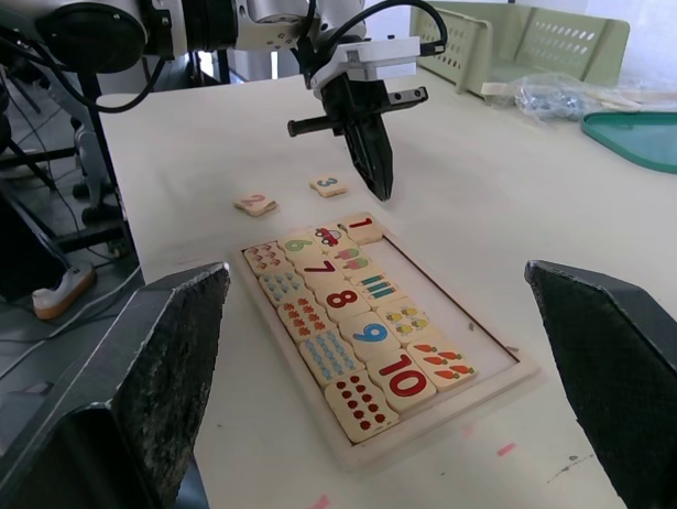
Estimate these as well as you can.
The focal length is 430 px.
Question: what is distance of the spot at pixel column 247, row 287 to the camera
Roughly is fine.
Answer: 31 centimeters.

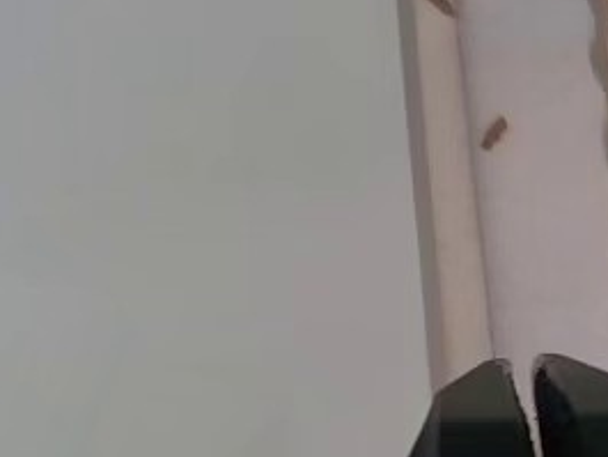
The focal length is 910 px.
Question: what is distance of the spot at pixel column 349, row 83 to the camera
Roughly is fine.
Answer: 18 centimeters.

